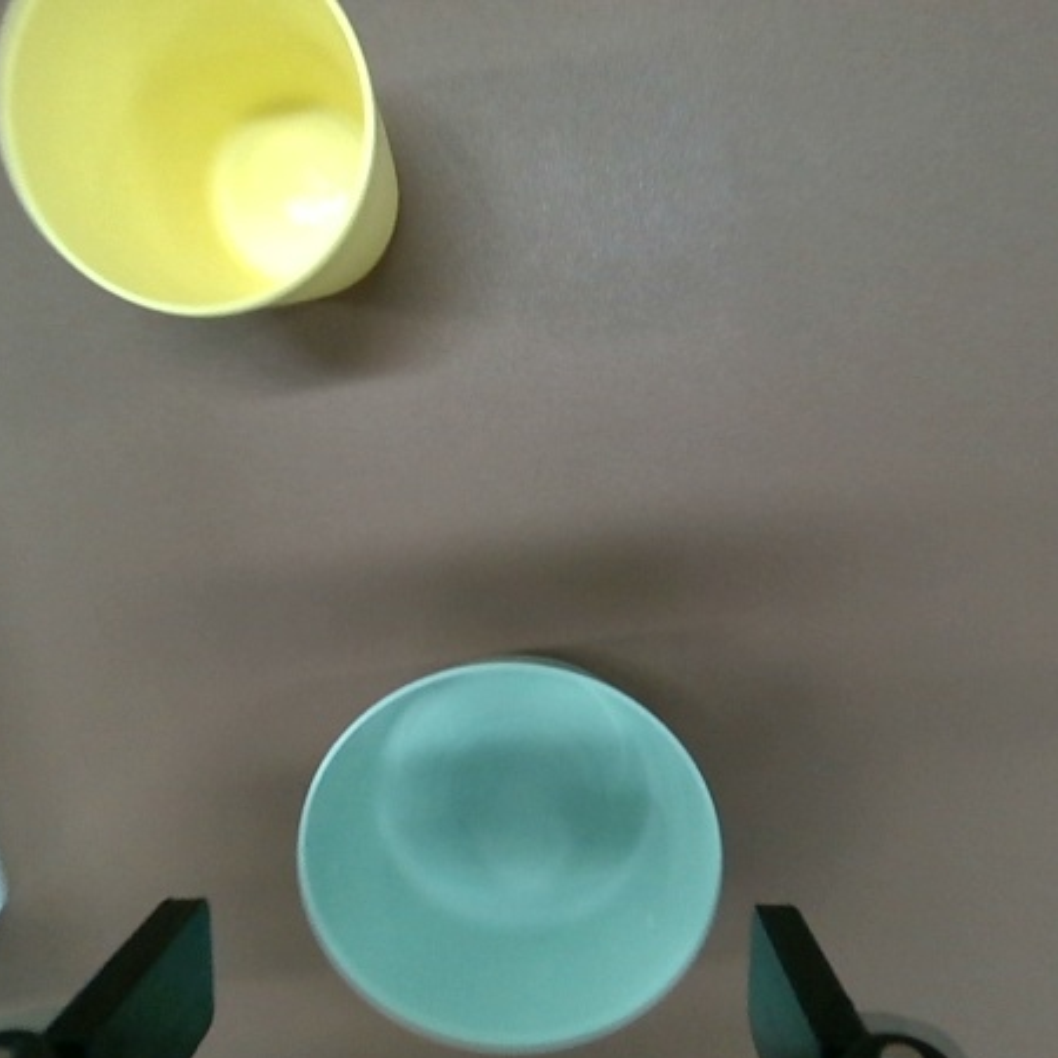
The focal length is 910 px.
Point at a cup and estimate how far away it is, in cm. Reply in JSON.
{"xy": [513, 859], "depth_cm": 30.6}
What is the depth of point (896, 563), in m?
0.280
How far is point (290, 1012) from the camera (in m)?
0.322
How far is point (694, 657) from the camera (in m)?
0.289
